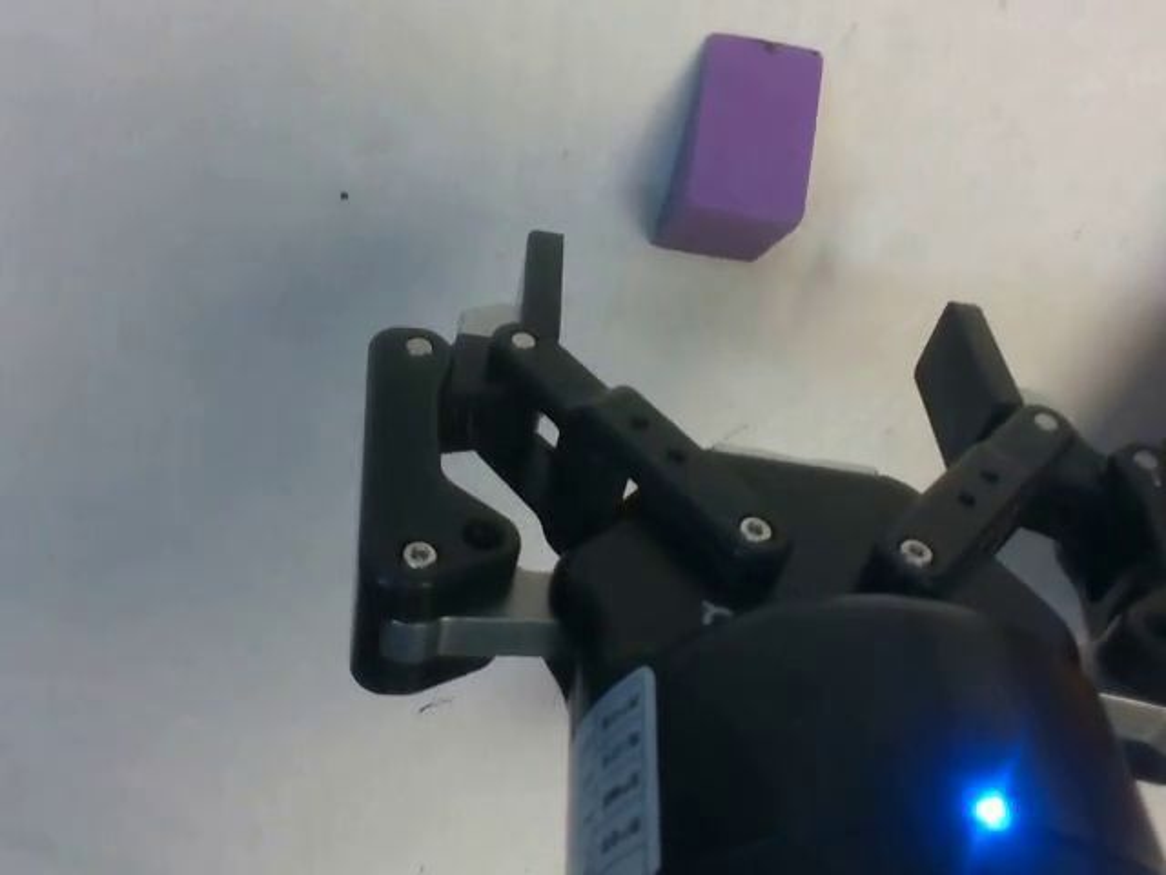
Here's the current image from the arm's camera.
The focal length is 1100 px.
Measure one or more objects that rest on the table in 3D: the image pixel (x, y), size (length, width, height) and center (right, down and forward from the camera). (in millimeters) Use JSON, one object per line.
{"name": "purple block", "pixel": [740, 179], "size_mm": [54, 30, 30], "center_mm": [38, -66, 275]}

